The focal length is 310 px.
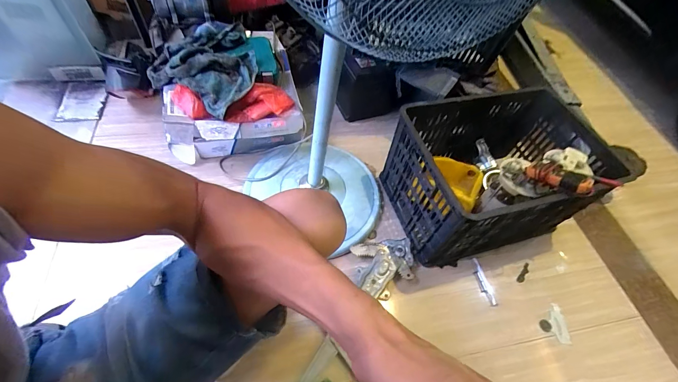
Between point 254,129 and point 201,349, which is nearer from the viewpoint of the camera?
point 201,349

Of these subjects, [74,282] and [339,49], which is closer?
[339,49]

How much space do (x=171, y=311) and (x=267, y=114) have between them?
0.65m

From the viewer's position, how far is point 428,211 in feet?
2.46

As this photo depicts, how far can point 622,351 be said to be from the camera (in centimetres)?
75.0

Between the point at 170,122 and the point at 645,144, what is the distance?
5.533 ft

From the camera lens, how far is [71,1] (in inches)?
33.44

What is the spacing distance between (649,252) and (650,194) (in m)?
0.25

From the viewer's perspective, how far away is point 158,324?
0.34 metres

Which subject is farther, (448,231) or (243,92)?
(243,92)

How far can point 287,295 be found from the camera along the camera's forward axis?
0.26 metres

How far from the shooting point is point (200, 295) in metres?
0.34

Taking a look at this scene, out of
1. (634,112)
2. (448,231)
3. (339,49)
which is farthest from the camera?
(634,112)

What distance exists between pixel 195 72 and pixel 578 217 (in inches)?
47.00

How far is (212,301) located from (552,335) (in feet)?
2.67

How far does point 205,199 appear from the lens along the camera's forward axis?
0.981 feet

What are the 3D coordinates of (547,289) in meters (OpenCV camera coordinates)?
(0.556, 0.263, 0.826)

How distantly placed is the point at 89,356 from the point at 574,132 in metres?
1.11

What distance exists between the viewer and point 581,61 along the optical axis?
146.3 centimetres

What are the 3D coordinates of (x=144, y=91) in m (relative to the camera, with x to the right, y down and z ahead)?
(-0.587, -0.300, 0.932)

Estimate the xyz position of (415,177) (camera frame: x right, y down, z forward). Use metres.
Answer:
(0.192, -0.034, 0.776)

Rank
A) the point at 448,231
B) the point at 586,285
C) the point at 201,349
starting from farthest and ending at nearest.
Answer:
1. the point at 586,285
2. the point at 448,231
3. the point at 201,349

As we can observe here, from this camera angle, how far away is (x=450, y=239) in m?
0.70
